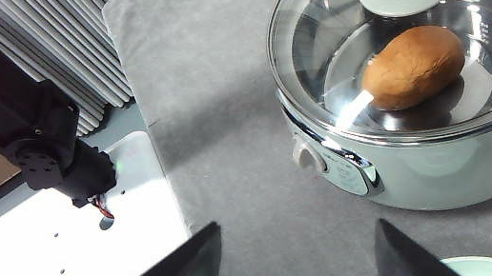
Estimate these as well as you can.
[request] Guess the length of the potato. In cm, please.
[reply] around 8.7 cm
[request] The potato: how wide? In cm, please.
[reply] around 6.1 cm
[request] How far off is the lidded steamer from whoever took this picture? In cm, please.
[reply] around 38.2 cm
